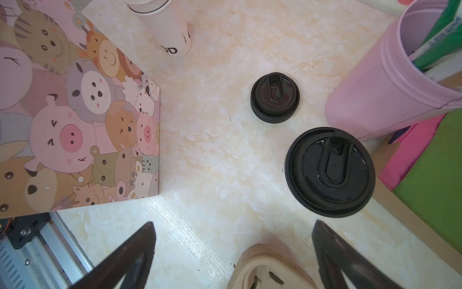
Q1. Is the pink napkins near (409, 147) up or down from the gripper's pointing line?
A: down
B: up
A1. A

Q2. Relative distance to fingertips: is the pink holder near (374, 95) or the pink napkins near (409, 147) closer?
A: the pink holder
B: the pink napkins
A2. A

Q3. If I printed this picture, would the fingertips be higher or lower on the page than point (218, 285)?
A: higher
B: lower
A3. A

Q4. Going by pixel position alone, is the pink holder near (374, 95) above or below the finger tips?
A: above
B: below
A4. A

